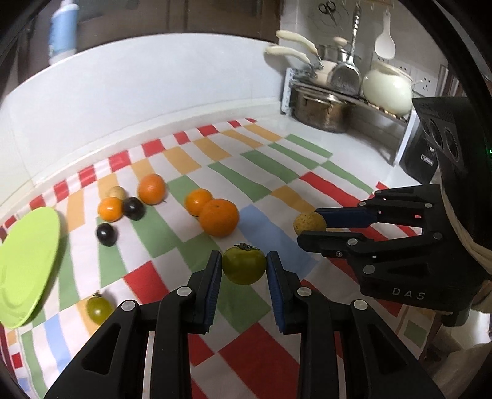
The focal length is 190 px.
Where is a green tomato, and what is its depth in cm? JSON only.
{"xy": [244, 264], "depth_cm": 11.5}
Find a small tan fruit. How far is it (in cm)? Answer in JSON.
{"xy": [116, 192], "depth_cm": 21.3}
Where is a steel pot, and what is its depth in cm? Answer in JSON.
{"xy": [321, 111], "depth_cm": 45.3}
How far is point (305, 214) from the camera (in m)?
0.155
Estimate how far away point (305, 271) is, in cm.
17.2
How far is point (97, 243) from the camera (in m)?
0.176
